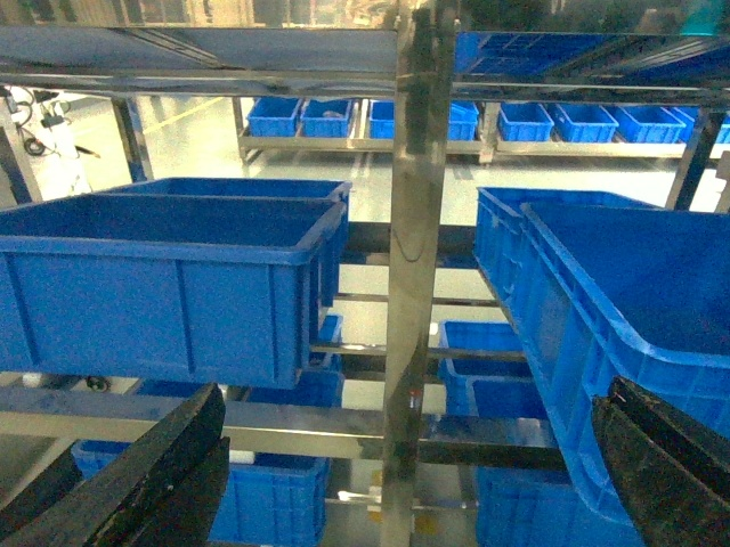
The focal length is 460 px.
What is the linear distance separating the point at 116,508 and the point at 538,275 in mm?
576

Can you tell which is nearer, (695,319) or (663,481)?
(663,481)

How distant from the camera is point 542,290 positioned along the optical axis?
569 mm

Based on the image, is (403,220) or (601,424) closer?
(601,424)

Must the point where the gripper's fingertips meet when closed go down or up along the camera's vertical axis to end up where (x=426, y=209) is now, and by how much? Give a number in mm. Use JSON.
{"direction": "up", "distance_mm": 81}

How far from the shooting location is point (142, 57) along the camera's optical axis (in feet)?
1.574

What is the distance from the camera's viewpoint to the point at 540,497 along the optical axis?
0.722m

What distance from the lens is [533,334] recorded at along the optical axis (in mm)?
605

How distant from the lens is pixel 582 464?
407 millimetres

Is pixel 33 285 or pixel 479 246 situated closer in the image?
pixel 33 285

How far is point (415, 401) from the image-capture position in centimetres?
45.3

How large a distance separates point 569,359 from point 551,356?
0.068 m

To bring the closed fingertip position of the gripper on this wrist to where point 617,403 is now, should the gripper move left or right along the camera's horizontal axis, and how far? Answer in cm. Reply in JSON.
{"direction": "right", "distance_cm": 4.0}

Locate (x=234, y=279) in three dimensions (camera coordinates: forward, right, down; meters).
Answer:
(0.489, -0.151, -0.006)

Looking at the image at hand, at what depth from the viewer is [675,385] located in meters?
0.317

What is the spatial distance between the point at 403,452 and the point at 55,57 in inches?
22.66

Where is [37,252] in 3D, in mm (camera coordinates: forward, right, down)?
(483, -360, -36)

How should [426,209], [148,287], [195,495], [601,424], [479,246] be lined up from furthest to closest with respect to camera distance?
[479,246] > [148,287] > [426,209] > [601,424] > [195,495]

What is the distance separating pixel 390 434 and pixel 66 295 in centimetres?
39.2

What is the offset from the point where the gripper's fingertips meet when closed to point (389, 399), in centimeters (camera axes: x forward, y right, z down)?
(35.3, 0.4, 9.0)

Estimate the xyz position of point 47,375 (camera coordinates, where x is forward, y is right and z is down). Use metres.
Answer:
(0.565, -0.407, 0.111)

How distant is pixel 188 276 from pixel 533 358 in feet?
1.377

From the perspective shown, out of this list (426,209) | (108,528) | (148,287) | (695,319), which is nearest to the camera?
(108,528)

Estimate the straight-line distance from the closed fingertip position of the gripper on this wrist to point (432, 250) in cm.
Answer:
27.5

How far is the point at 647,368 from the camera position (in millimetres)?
319

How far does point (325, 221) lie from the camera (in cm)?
61.8

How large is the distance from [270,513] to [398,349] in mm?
517
